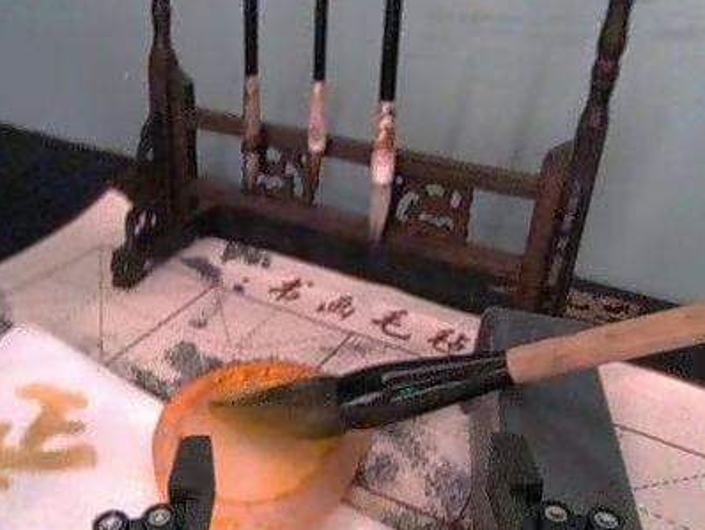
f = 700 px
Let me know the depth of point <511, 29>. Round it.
Approx. 44 centimeters.
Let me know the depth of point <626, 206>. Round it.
Approx. 46 centimeters.
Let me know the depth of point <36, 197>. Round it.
Approx. 56 centimeters.
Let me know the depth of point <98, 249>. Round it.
Approx. 48 centimeters.
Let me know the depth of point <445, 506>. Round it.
Approx. 30 centimeters.
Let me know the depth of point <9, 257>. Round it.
Approx. 47 centimeters.
